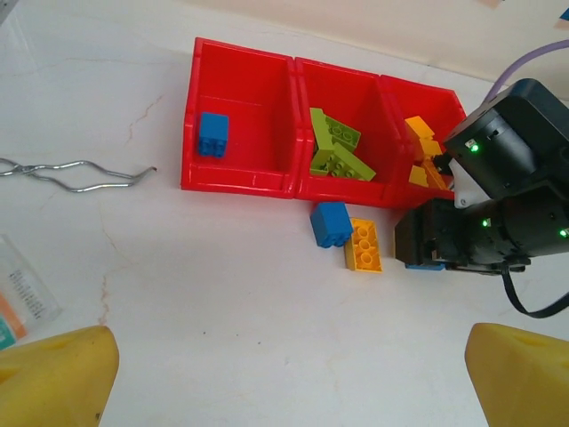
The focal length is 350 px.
What's the camera depth reading for the long red three-bin plastic tray @ 241,182?
(A) 595 mm
(B) 365 mm

B

If I'm looking through this camera, how far away is the spot at 462,275?
(A) 229 mm
(B) 124 mm
(C) 423 mm
(D) 67 mm

C

Tell me how far into the scene the spot at 244,186 sits, measured from the camera.
(A) 808 mm
(B) 368 mm

B

